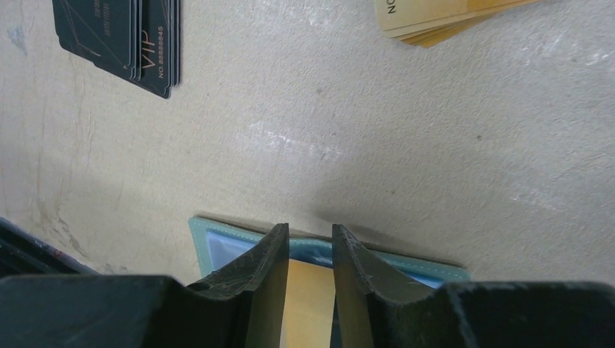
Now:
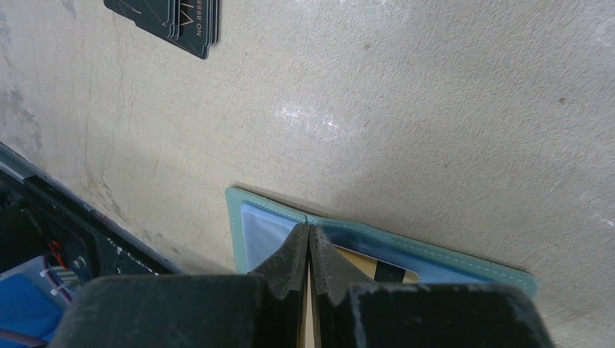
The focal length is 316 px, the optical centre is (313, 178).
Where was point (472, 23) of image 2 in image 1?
[404, 74]
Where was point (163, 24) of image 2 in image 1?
[124, 67]
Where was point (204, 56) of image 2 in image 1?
[166, 96]
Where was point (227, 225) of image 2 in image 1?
[195, 254]
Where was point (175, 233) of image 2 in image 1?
[141, 265]
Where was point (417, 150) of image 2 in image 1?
[368, 179]
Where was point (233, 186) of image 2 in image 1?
[197, 216]
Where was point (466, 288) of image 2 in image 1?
on the gripper
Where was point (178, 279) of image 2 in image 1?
on the gripper
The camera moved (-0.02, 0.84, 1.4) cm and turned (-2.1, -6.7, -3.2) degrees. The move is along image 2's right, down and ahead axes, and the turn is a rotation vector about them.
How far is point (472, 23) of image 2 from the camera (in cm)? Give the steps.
Same point in image 1: (404, 74)
Lens distortion: small
Corrected for the turn = (404, 74) rotated by (2.1, 6.7, 3.2) degrees = (454, 63)
Disparity in y = 63 - 23 = 40 px
Pixels from centre = 63 - 178 = -115 px
Depth = (focal length × move down - pixels from centre × move ahead) / disparity = (316 × 0.84 - (-115) × 1.4) / 40 = (265.44 - (-161)) / 40 = 426.44 / 40 = 10.7 cm
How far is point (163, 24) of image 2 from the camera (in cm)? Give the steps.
Same point in image 1: (124, 67)
Lens distortion: small
Corrected for the turn = (124, 67) rotated by (2.1, 6.7, 3.2) degrees = (175, 52)
Disparity in y = 52 - 24 = 28 px
Pixels from centre = 52 - 178 = -126 px
Depth = (focal length × move down - pixels from centre × move ahead) / disparity = (316 × 0.84 - (-126) × 1.4) / 28 = (265.44 - (-176.4)) / 28 = 441.84 / 28 = 15.8 cm
